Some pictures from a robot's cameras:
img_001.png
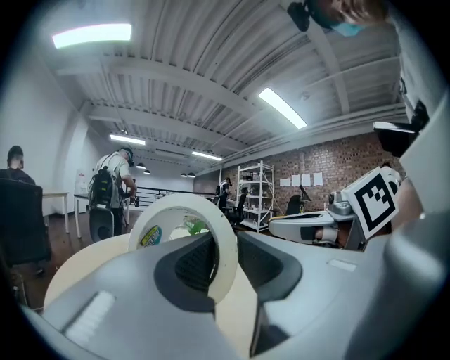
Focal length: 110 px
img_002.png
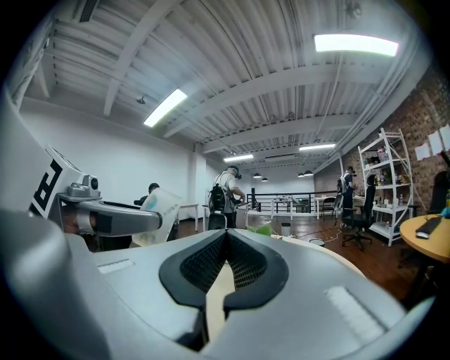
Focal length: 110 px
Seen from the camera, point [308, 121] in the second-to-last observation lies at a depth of 2.08 meters.
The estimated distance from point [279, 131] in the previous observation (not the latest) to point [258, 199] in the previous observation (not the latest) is 2.19 meters.
